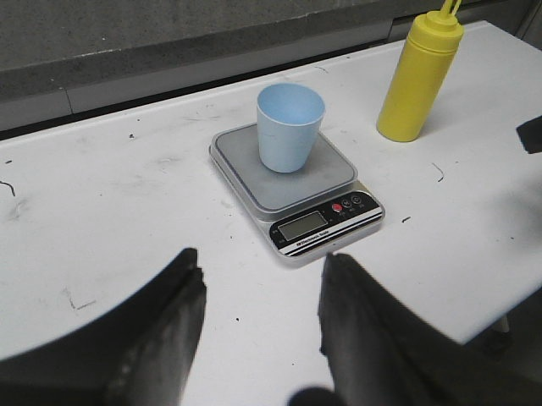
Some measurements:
distance camera to point 279,29: 64.9 cm.
Euclidean distance point 344,303 to point 284,20: 60.8 cm.
nearest pick (point 227,184, point 290,299): Point 290,299.
camera range to point 284,20: 64.2 cm.
further back: point 344,303 or point 190,145: Point 190,145.
